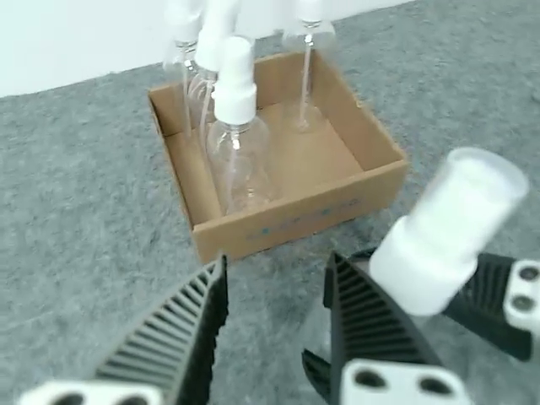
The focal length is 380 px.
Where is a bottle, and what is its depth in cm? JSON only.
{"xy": [239, 137], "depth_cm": 23.0}
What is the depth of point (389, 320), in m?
0.091
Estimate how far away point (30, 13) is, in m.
0.361
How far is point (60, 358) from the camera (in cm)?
25.5
